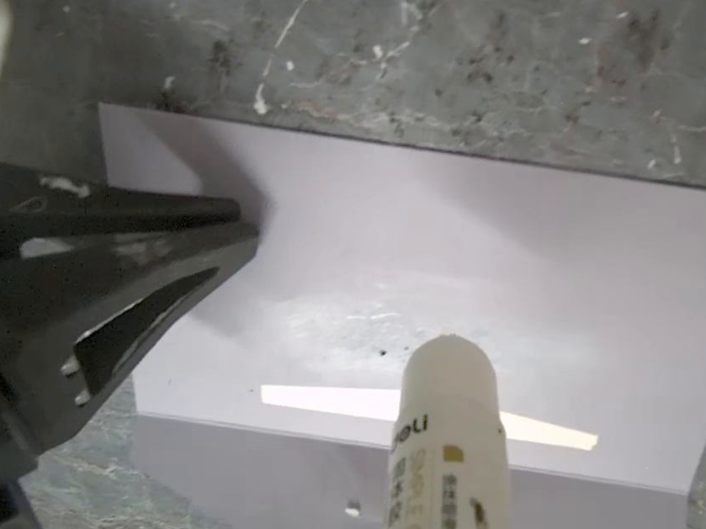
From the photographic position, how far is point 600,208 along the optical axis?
17.1 centimetres

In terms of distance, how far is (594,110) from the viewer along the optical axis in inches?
6.41

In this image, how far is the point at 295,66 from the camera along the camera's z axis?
181mm

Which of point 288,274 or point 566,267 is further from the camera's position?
point 288,274

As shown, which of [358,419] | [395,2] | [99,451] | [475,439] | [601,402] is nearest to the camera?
[475,439]

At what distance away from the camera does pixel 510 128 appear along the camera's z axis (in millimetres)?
171

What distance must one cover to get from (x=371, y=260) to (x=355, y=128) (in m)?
0.041

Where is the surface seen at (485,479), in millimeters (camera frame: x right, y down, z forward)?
(24, 37, 98)

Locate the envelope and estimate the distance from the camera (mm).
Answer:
[468, 259], 187 mm

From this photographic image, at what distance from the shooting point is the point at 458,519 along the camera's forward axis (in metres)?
0.090

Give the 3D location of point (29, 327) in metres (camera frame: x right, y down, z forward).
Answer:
(-0.069, 0.014, 0.139)

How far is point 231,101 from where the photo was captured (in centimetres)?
18.9

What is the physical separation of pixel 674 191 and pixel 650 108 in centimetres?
2.5

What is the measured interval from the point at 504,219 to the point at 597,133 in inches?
1.47

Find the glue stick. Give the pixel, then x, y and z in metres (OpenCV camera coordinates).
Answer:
(444,503), at (0.016, 0.038, 0.093)

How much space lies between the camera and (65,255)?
0.505 feet

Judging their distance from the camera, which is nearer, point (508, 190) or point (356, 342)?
point (508, 190)

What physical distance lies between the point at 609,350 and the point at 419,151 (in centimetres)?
9.2

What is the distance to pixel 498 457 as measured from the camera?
0.105 meters
